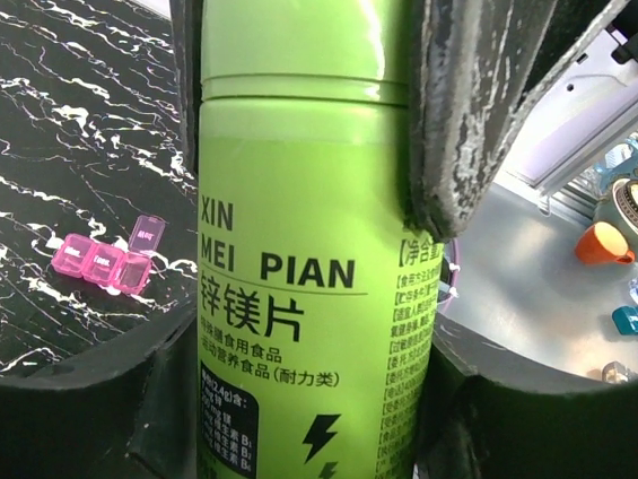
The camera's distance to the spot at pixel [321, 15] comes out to 65 millimetres.
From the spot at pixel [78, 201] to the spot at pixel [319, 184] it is 487 millimetres.
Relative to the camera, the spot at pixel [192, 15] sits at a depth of 91 millimetres.
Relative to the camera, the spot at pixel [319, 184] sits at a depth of 71 millimetres.
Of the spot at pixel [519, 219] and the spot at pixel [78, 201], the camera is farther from the spot at pixel [519, 219].
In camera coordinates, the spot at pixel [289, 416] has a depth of 82 millimetres.
